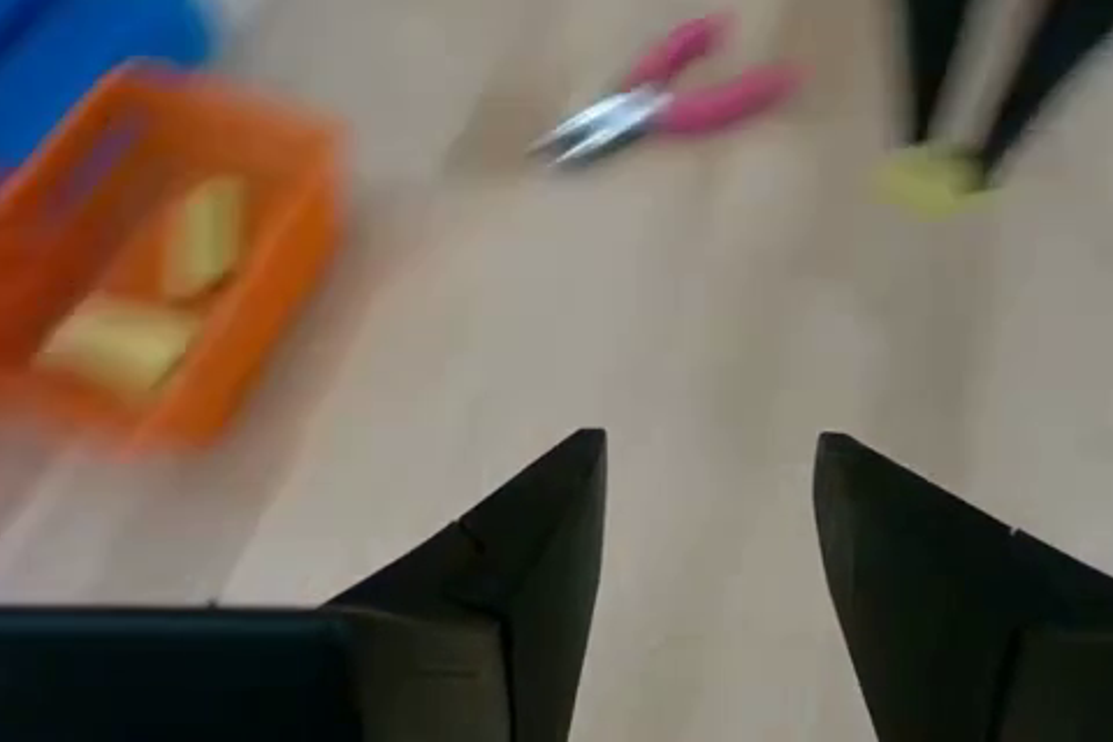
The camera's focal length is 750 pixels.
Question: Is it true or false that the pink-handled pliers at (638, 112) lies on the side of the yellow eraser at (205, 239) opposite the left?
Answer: true

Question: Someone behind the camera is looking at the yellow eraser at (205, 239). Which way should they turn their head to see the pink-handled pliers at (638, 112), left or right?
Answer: right

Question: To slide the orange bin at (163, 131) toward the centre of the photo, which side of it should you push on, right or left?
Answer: left

